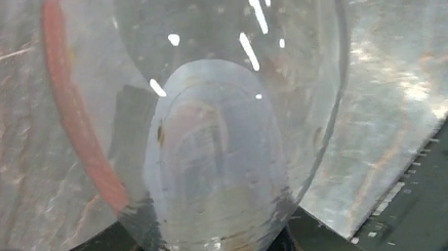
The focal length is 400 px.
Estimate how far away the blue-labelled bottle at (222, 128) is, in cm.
31.5
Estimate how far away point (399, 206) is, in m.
0.303
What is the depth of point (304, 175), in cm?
30.8
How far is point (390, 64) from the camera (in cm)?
29.5
